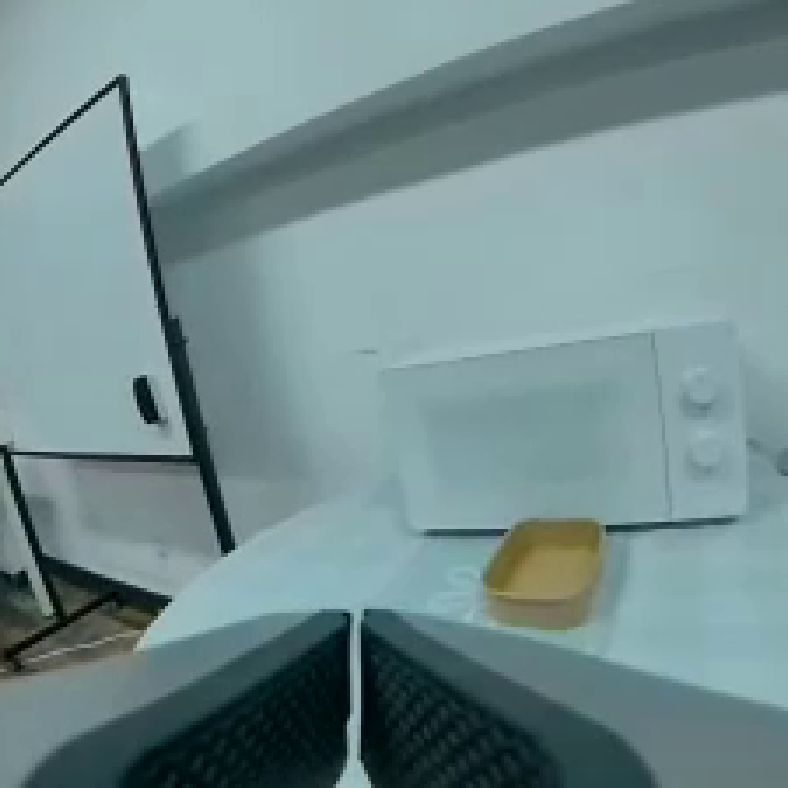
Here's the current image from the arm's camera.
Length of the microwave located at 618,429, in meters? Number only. 0.446
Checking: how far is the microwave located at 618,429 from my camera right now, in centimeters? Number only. 60.4
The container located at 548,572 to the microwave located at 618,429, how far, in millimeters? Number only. 192
